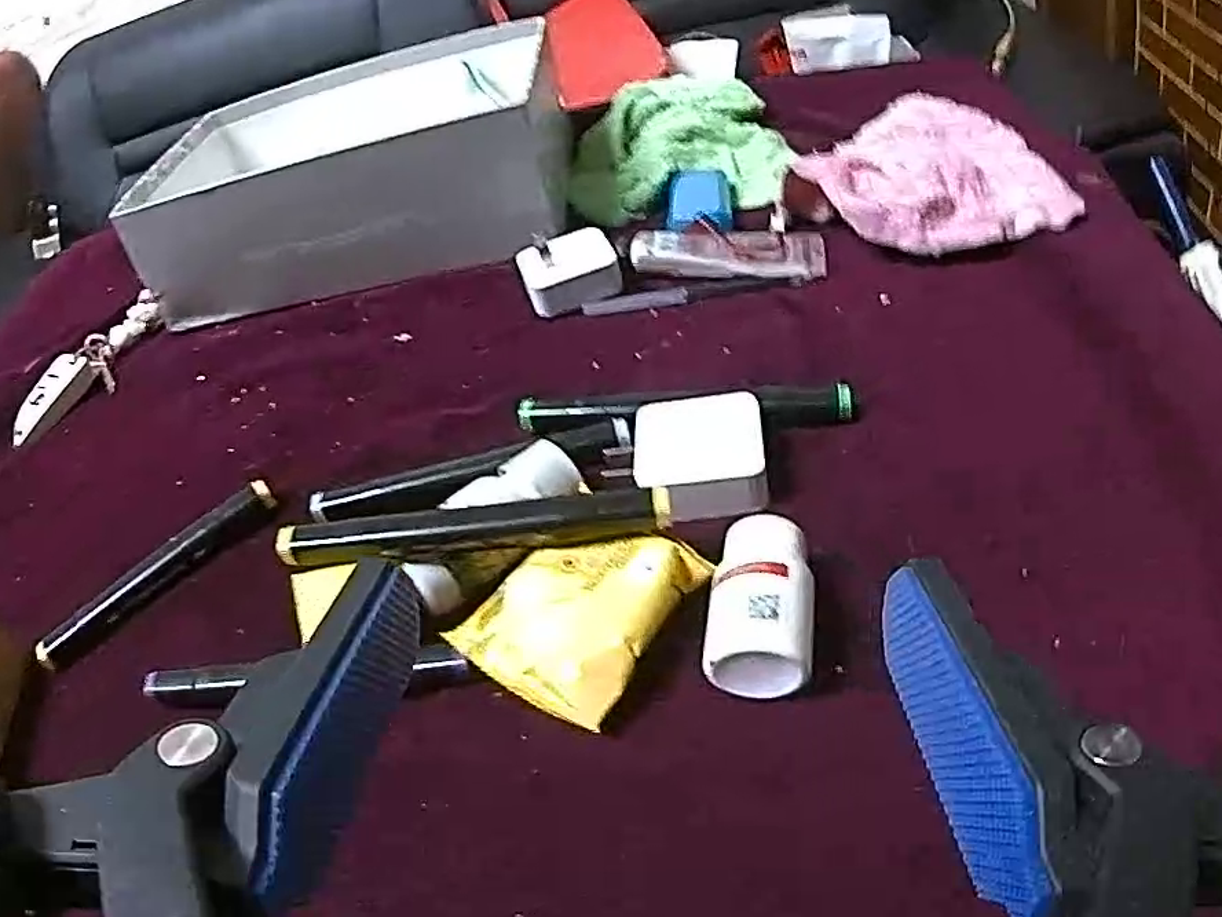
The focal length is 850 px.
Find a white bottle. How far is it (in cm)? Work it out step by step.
Pixel: (760, 589)
Edge pixels: (709, 605), (812, 607)
Span in pixels = sqrt((812 - 709)**2 + (607 - 605)**2) = 103 px
Physical span ~ 3.3 cm
Distance = focal length * physical span / span in pixels = 850 * 3.3 / 103 = 27.2 cm
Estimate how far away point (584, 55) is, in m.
1.130
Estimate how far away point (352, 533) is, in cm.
28.9
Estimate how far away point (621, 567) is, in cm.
28.6
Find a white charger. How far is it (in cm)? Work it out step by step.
Pixel: (569, 273)
Edge pixels: (524, 286), (617, 255)
Span in pixels = sqrt((617 - 524)**2 + (286 - 255)**2) = 98 px
Physical span ~ 5.1 cm
Distance = focal length * physical span / span in pixels = 850 * 5.1 / 98 = 44.2 cm
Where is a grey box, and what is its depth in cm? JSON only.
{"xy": [416, 161], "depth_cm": 45.6}
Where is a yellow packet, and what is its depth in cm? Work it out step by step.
Pixel: (569, 621)
Edge pixels: (513, 691), (624, 540)
Span in pixels = sqrt((624 - 513)**2 + (691 - 540)**2) = 187 px
Physical span ~ 6.5 cm
Distance = focal length * physical span / span in pixels = 850 * 6.5 / 187 = 29.5 cm
